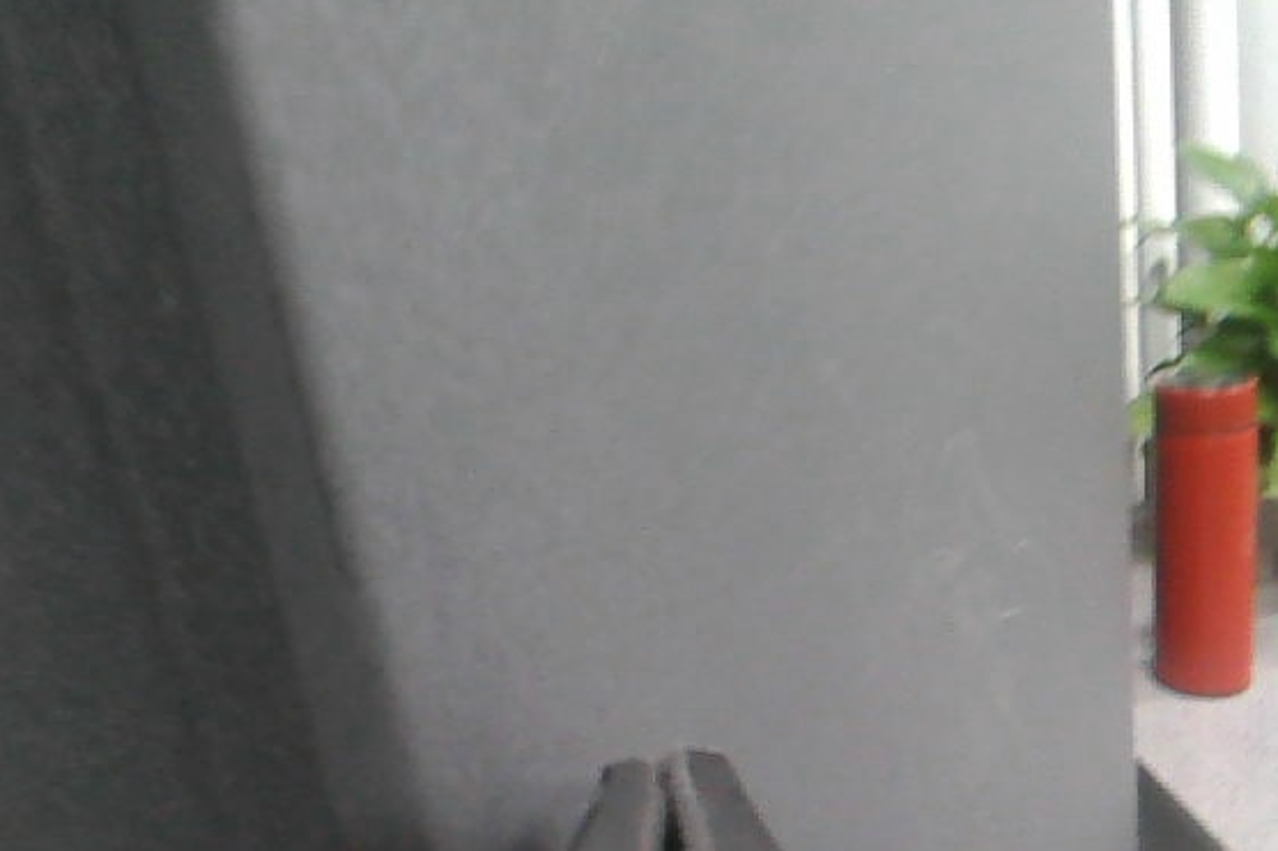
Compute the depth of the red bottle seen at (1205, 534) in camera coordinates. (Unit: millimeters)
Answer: roughly 724 mm
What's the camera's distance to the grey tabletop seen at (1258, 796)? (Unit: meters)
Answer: roughly 0.644 m
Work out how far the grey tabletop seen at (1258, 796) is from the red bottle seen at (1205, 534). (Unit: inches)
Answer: roughly 6.6 in
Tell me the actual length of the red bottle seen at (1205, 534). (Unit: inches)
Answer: roughly 8.2 in
